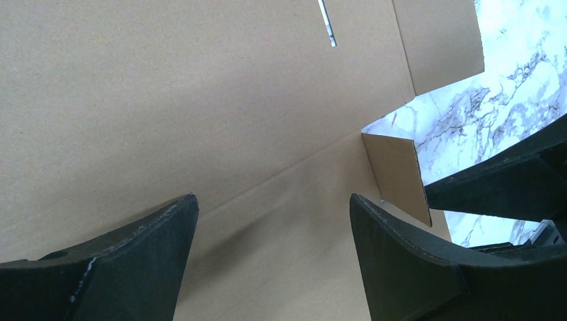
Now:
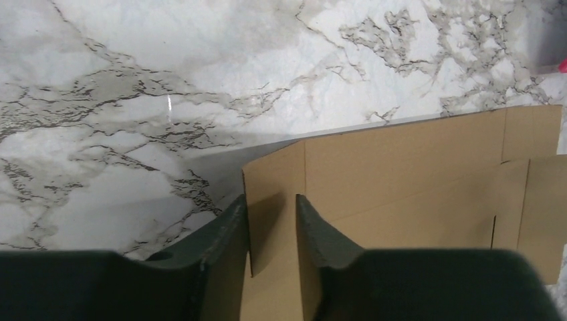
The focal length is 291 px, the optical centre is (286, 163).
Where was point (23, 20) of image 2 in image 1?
out of view
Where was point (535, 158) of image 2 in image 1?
out of view
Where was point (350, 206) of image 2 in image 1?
out of view
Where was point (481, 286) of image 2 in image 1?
on the gripper
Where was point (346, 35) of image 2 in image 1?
out of view
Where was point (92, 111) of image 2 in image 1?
out of view
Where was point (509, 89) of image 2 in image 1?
out of view
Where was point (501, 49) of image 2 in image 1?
out of view
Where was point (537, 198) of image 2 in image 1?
out of view
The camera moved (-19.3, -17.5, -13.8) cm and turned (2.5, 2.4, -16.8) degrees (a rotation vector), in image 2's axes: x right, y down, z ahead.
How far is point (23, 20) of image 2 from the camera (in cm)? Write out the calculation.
Same point in image 1: out of view, so can't triangulate
Estimated depth ≈ 10.5 cm
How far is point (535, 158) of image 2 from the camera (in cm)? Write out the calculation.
Same point in image 1: out of view, so can't triangulate
Estimated depth ≈ 34.3 cm
